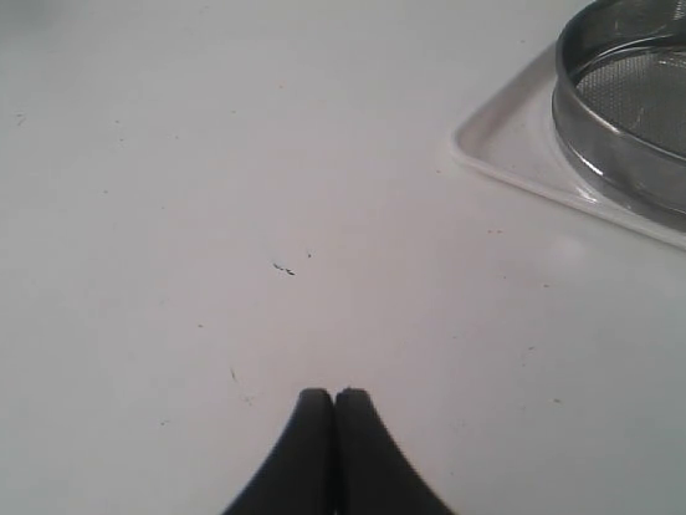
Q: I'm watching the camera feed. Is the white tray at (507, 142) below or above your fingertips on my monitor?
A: above
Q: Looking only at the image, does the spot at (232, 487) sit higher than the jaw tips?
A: no
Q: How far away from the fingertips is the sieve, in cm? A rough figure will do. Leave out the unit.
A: 42
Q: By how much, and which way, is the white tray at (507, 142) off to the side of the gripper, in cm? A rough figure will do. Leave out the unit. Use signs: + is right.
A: 11
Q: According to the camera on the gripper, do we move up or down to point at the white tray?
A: up
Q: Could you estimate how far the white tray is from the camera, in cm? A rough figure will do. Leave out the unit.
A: 39
